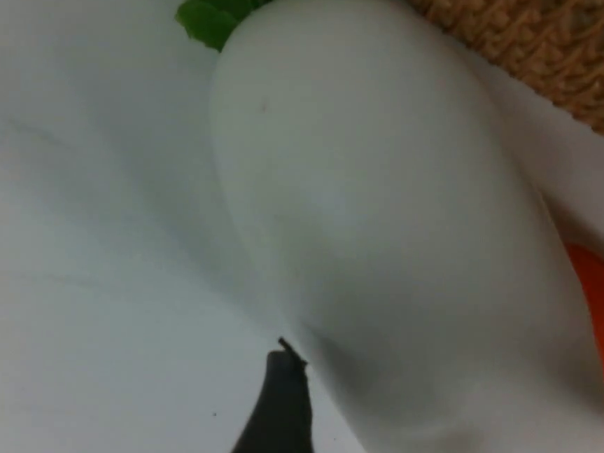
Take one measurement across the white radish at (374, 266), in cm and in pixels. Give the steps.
Real size ≈ 5.7 cm
Edges: (278, 309), (540, 195)
Size in pixels = √((540 − 278)² + (309 − 195)²) = 286 px
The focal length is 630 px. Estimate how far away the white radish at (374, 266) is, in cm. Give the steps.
Distance = focal length × real size / size in pixels = 630 × 5.7 / 286 = 12.6 cm
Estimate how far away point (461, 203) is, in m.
0.115
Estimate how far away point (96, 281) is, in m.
0.148
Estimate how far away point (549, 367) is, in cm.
11.3
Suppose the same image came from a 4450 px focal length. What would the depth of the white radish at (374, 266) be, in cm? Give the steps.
Distance = focal length × real size / size in pixels = 4450 × 5.7 / 286 = 88.7 cm
